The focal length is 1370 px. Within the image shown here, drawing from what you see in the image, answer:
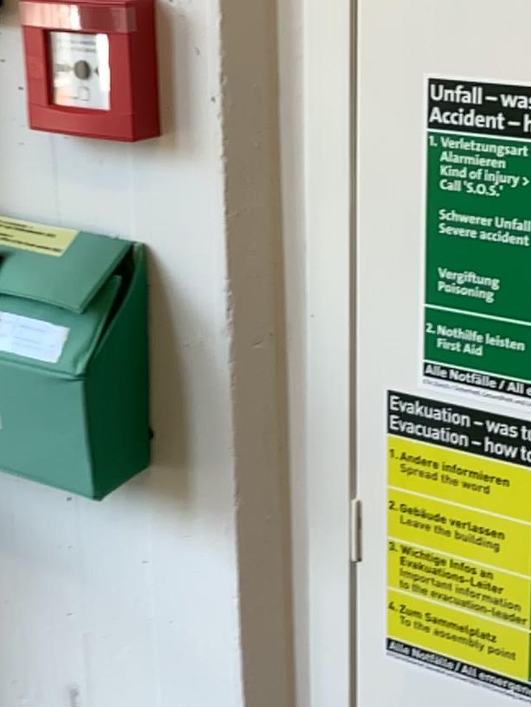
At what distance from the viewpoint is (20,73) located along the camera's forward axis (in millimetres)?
1373

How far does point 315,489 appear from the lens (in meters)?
1.38

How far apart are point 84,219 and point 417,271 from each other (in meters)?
0.36

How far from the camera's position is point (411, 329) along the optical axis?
126 centimetres

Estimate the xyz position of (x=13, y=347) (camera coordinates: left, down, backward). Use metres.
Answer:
(0.25, -0.01, -1.36)

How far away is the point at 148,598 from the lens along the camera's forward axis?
152 centimetres

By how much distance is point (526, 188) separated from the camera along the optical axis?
1.15m

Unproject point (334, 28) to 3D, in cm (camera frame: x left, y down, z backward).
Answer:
(-6, -29, -119)

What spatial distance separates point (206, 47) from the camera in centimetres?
123

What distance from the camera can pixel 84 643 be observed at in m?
1.60

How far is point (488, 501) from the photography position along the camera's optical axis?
1.28 metres

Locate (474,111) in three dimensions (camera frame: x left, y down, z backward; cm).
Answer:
(-18, -21, -115)

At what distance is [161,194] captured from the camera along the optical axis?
1.32 meters
